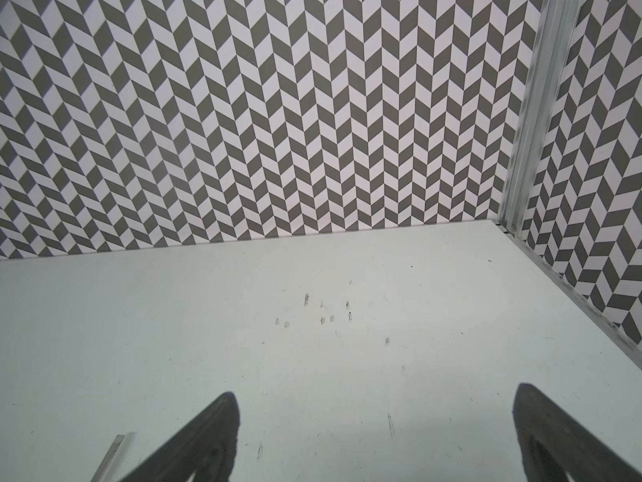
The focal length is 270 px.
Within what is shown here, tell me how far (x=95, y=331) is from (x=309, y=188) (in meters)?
0.32

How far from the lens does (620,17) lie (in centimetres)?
25.2

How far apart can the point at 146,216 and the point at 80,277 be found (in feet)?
0.39

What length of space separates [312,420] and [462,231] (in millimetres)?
334

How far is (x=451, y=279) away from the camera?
324 mm

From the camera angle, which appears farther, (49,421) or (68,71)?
(68,71)

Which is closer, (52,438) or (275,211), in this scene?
(52,438)

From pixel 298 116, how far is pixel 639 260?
0.46m

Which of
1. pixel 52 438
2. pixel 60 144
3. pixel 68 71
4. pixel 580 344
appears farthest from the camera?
pixel 60 144

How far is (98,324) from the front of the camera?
1.175 feet

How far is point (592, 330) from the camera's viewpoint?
0.23 m

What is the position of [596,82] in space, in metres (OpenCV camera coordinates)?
(0.334, -0.183, 0.284)

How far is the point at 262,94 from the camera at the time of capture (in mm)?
405

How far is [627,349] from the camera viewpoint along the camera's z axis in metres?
0.25

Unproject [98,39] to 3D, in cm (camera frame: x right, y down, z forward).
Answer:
(-26.9, -23.1, 39.6)

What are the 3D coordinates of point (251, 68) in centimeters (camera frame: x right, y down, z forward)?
(-8.8, -21.7, 39.2)

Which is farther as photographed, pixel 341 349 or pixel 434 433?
pixel 341 349

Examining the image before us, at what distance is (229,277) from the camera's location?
0.40 meters

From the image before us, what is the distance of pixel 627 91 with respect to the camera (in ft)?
0.81

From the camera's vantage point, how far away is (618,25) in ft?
0.84

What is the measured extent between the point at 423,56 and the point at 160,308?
465 millimetres

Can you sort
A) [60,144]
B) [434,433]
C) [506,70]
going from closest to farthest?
[434,433], [506,70], [60,144]

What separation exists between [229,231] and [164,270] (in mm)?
112
